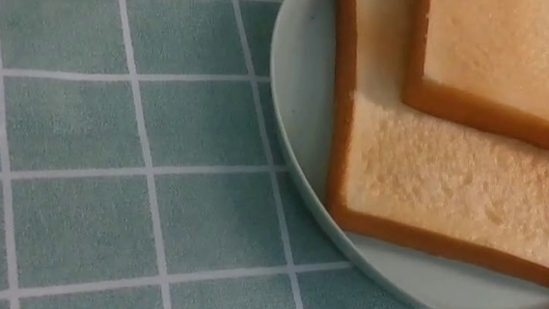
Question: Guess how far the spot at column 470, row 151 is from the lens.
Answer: 13.6 inches

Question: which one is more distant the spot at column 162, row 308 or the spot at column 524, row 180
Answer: the spot at column 524, row 180

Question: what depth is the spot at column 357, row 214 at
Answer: 12.3 inches

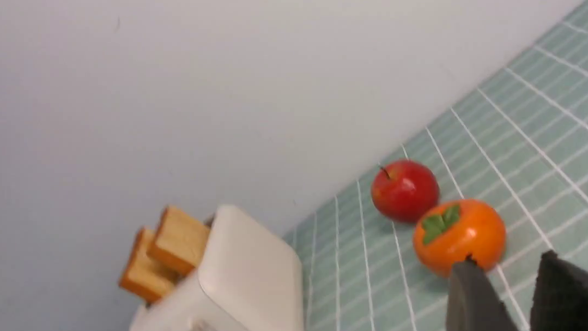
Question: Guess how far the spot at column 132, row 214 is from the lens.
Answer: 36.1 inches

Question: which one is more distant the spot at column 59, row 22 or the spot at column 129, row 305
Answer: the spot at column 129, row 305

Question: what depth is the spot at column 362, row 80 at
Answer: 31.1 inches

